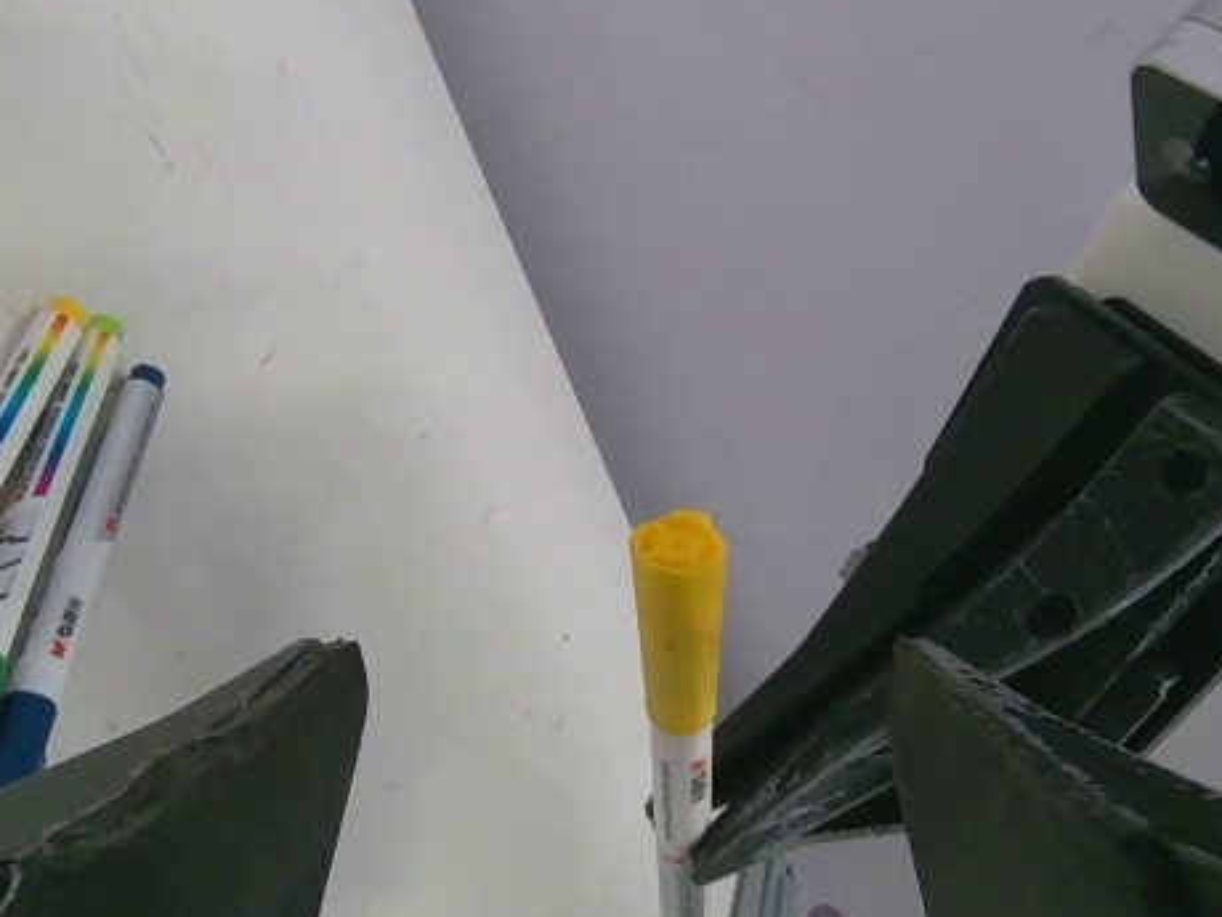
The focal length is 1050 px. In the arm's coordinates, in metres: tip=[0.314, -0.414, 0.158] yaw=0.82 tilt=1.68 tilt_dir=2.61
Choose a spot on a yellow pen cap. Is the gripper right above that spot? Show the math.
Yellow pen cap: pixel (678, 551)
Where the gripper would land: (618, 660)
Gap right in the picture ≈ -0.013 m, after correcting for the viewing angle (in raw pixels, the point is right of the landing spot)
Gap up in the picture ≈ 0.000 m
Picture right, in the arm's axes = (cos(yaw), sin(yaw)) = (cos(0.82), sin(0.82)) = (0.682, 0.731)
Picture up, in the arm's axes = (-sin(yaw), cos(yaw)) = (-0.731, 0.682)
Move = gap right × picture right + gap up × picture up = -0.013 × (0.682, 0.731) + 0.000 × (-0.731, 0.682) = (-0.009, -0.010) m
Target = tip + move = (0.314, -0.414) + (-0.009, -0.010) = (0.305, -0.424) m
Distance to move = √((-0.009)² + (-0.010)²) = 0.013 m
Lined up (within 0.02 m)? 0.013 < 0.02, so yes
